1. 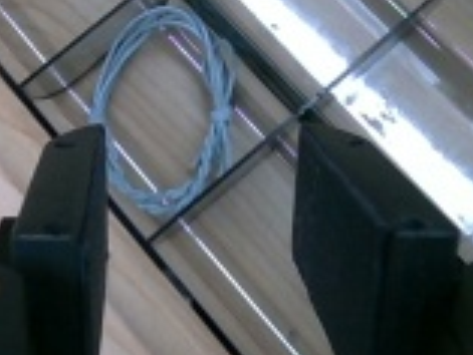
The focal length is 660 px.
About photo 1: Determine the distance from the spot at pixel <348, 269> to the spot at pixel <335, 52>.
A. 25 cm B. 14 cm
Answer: B
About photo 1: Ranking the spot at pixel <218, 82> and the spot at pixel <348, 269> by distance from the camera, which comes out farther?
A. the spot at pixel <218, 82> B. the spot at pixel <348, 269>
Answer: A
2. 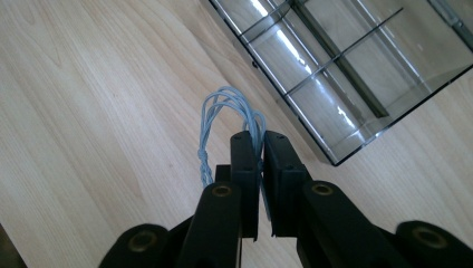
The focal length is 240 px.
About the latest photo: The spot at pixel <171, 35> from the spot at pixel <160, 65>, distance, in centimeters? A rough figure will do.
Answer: 3 cm
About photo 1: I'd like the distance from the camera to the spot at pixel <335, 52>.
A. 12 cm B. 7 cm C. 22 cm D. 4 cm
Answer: C
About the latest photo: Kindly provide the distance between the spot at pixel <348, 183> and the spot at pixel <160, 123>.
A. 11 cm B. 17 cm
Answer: B
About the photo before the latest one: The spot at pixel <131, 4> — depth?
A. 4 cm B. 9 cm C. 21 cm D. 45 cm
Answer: C
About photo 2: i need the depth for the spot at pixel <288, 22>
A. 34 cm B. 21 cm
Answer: B
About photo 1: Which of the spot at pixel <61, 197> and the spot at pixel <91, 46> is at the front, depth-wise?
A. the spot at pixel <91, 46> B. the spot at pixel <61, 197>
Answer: B
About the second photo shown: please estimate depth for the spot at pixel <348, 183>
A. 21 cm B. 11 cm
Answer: A
